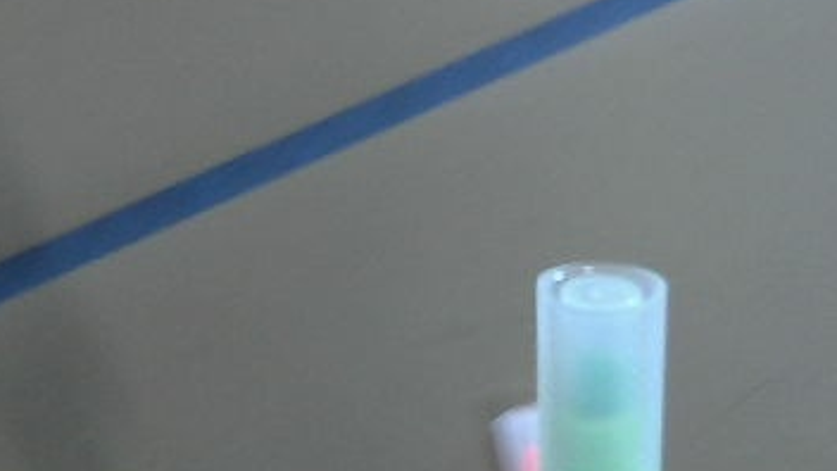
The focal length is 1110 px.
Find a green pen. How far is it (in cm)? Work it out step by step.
Pixel: (600, 310)
Edge pixels: (540, 456), (659, 456)
Apparent size = 659 - 540 = 119 px
True size: about 1.5 cm
Depth = focal length * true size / apparent size = 1110 * 1.5 / 119 = 14.0 cm
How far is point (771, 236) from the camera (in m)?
0.319
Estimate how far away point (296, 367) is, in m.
0.294
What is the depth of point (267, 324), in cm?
29.4
